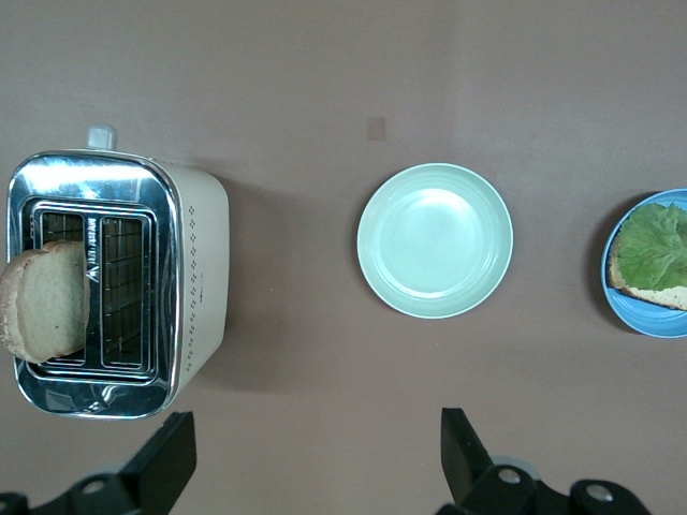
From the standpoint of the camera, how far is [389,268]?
1.790ft

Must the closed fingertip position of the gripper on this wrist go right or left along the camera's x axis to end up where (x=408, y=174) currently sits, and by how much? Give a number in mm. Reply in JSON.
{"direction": "right", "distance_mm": 87}

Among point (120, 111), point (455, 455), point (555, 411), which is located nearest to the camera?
point (455, 455)

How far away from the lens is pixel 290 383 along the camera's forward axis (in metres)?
0.58

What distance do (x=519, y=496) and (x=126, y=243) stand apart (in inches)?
16.06

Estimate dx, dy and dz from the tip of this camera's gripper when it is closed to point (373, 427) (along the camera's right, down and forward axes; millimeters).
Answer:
(47, 172, 424)

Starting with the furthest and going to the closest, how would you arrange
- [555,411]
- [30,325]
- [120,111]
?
[555,411] > [120,111] > [30,325]

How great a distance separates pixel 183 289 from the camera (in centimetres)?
38.1

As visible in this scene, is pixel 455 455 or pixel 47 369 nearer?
pixel 455 455

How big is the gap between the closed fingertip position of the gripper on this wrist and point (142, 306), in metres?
0.27

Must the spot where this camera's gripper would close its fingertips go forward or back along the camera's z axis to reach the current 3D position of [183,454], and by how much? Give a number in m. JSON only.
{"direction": "back", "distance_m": 0.025}

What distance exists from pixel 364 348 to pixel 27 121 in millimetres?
522

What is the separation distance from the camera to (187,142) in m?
0.53

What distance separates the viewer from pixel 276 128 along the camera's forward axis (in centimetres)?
52.8

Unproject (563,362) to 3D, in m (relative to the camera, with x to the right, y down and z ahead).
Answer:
(0.303, 0.140, 0.579)

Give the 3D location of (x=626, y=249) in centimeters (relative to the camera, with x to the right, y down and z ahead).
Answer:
(35.6, -1.6, 52.6)

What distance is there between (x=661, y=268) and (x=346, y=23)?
0.50 meters

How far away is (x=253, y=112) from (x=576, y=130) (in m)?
0.42

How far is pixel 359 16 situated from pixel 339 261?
1.006 ft

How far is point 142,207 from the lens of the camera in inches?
14.15

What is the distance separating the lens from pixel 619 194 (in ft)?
1.80

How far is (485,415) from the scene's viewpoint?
588 mm

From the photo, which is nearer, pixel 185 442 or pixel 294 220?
pixel 185 442

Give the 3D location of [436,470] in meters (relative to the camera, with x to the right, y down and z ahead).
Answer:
(0.130, 0.302, 0.599)

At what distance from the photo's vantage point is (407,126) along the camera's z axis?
53.0cm

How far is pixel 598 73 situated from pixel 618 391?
434 mm

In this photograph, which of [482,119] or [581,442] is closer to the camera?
[482,119]
